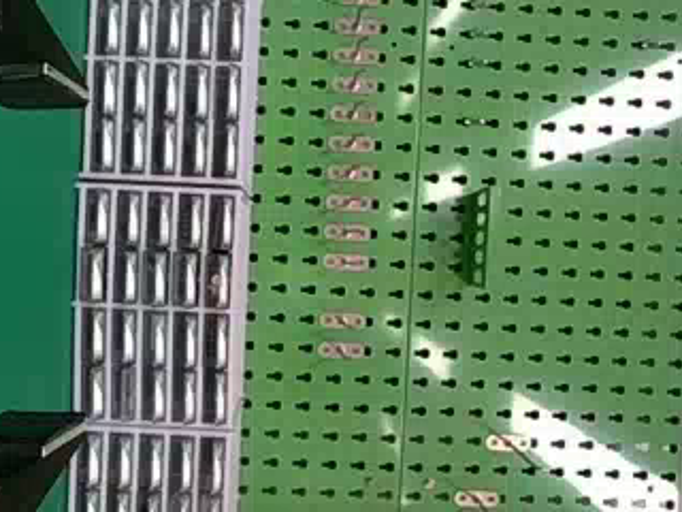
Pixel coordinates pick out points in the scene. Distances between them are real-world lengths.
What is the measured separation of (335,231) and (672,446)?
70.1cm

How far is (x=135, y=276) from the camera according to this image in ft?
1.961

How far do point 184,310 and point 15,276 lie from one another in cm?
20.2

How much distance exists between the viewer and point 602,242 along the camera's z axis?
0.829 m

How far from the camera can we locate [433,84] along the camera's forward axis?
2.622 feet

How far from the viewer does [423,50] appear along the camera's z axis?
79.7 cm

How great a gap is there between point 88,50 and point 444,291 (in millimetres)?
654

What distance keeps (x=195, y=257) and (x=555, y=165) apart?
62.2cm

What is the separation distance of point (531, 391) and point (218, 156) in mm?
649

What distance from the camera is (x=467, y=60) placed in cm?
80.8

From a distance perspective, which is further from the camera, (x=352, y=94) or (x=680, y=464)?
(x=680, y=464)

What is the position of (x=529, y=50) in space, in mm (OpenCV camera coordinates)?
(321, -352, 815)

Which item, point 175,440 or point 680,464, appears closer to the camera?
point 175,440

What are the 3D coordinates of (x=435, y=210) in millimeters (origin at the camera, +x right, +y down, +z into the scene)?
(160, -78, 804)

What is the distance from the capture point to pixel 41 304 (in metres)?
0.539

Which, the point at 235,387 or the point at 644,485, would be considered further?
the point at 644,485

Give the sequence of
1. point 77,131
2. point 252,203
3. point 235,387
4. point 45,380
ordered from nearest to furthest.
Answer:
point 45,380 < point 77,131 < point 235,387 < point 252,203

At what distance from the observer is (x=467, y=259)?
0.790m

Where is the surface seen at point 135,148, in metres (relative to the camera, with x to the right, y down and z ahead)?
(-0.280, -0.147, 0.604)

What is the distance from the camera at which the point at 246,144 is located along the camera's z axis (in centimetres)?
66.8

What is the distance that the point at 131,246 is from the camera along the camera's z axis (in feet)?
1.959

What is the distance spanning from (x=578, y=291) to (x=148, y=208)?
0.715 meters

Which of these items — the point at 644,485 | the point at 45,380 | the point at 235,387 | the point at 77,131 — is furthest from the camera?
the point at 644,485
